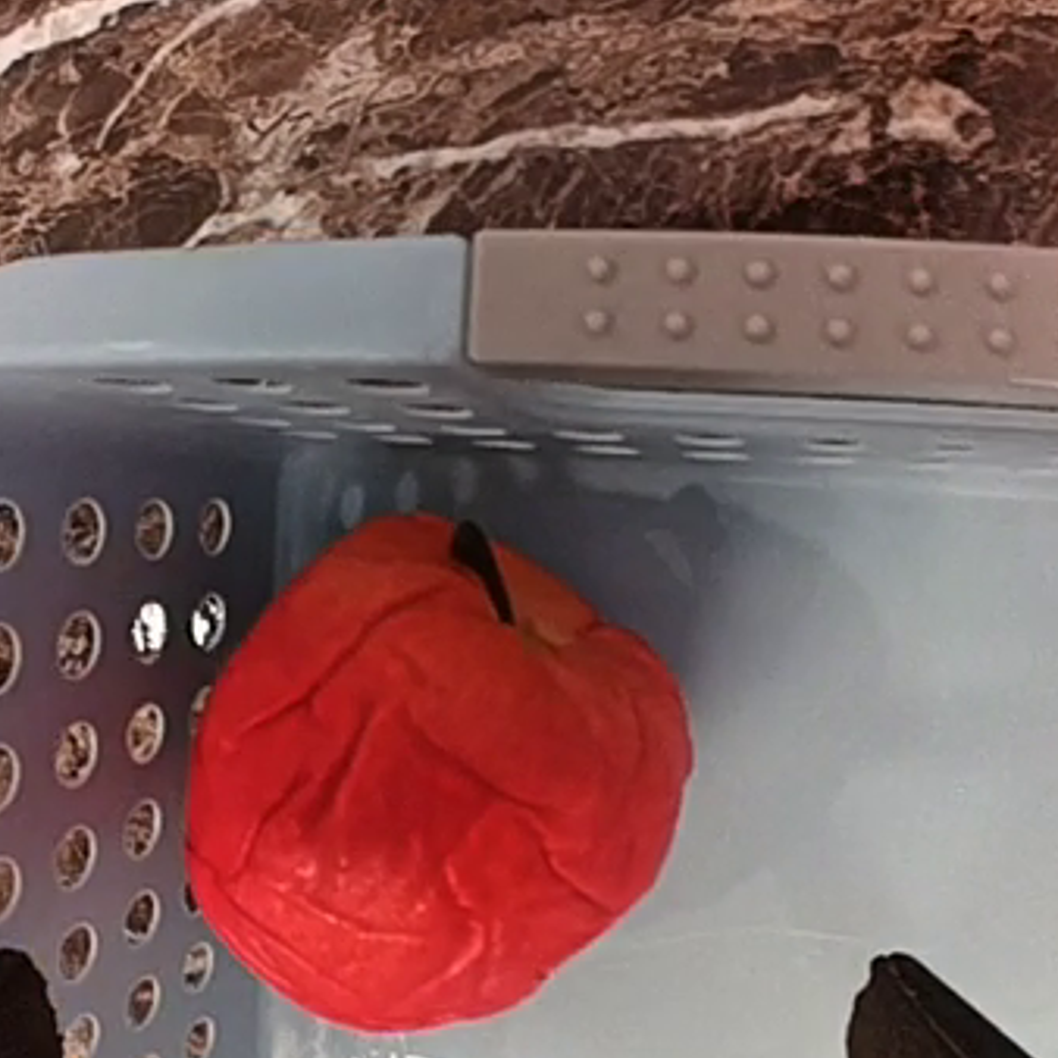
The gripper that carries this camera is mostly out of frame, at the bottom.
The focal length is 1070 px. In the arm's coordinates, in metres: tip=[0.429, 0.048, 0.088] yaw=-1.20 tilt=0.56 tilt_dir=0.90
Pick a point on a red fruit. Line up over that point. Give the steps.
Red fruit: at (439, 759)
Going straight down, the gripper lands at: (510, 947)
Error right in the picture ≈ -0.006 m
Error up in the picture ≈ 0.024 m
Picture right, in the arm's axes = (cos(yaw), sin(yaw)) = (cos(-1.20), sin(-1.20)) = (0.362, -0.932)
Picture up, in the arm's axes = (-sin(yaw), cos(yaw)) = (0.932, 0.362)
Move = error right × picture right + error up × picture up = -0.006 × (0.362, -0.932) + 0.024 × (0.932, 0.362) = (0.020, 0.014) m
Target = tip + move = (0.429, 0.048) + (0.020, 0.014) = (0.449, 0.062) m
Length of the move = √(0.020² + 0.014²) = 0.024 m
Lined up to begin with (within 0.02 m)? 0.024 ≥ 0.02, so no
